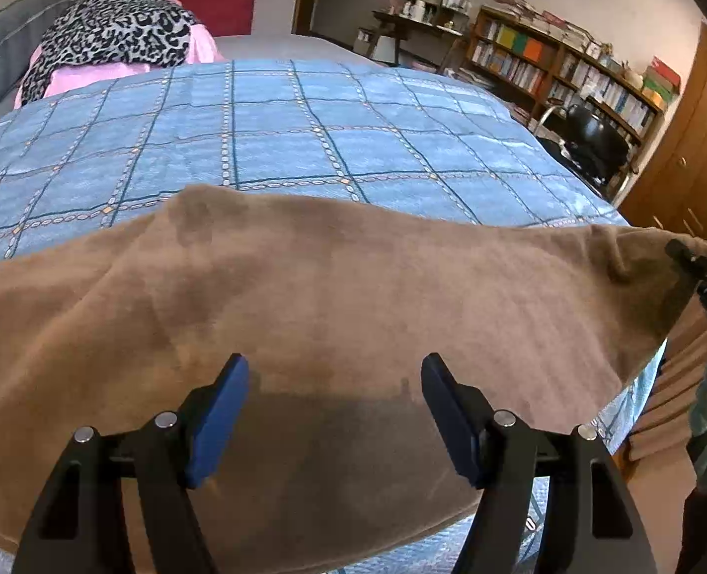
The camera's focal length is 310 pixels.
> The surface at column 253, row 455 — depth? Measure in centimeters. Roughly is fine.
Around 12 cm.
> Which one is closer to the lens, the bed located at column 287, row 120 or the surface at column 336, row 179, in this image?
The surface at column 336, row 179.
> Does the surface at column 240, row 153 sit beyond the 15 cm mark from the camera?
Yep.
